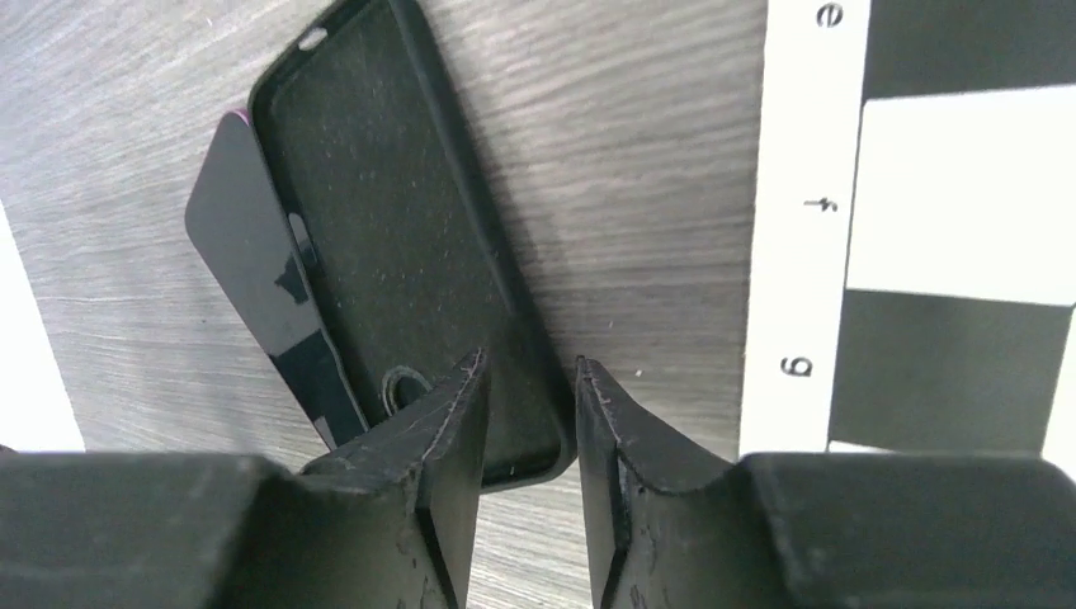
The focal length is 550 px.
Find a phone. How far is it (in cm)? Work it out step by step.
Location: (254, 254)
Opposite edges: (208, 150), (317, 430)
Size in the image = sqrt((317 - 208)^2 + (430 - 150)^2) = 300 px
Physical size: about 12.1 cm
Depth = focal length * physical size / size in the image = 550 * 12.1 / 300 = 22.2 cm
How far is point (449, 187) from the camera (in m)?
0.160
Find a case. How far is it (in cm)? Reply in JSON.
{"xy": [393, 216], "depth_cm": 17.4}
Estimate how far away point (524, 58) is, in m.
0.144
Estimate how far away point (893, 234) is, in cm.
11.0
